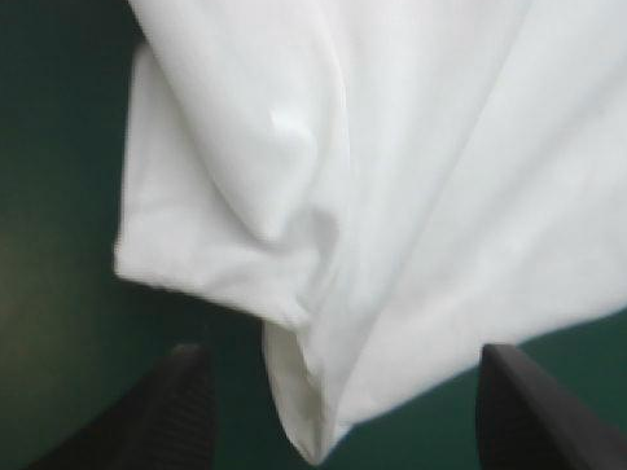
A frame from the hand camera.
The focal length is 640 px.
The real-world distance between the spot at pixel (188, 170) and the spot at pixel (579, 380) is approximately 173 mm.
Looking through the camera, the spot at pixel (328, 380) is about 226 mm away.
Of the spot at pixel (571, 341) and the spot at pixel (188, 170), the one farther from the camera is the spot at pixel (571, 341).
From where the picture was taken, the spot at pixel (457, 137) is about 222 mm away.
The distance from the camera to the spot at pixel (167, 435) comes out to 94 mm.
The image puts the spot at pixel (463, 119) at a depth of 221 mm.
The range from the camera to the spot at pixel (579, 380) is 255 mm.
